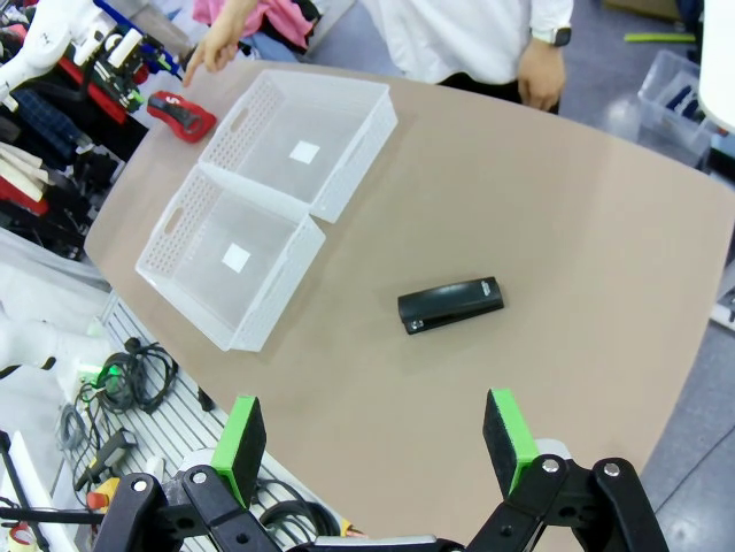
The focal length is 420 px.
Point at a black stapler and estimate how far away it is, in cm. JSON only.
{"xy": [434, 307], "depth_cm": 45.4}
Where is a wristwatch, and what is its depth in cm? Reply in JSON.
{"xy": [557, 37], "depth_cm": 53.3}
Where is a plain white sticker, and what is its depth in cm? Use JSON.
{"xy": [304, 152], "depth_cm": 66.6}
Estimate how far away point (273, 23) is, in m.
1.89
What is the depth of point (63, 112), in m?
1.39
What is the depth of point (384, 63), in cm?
198.6
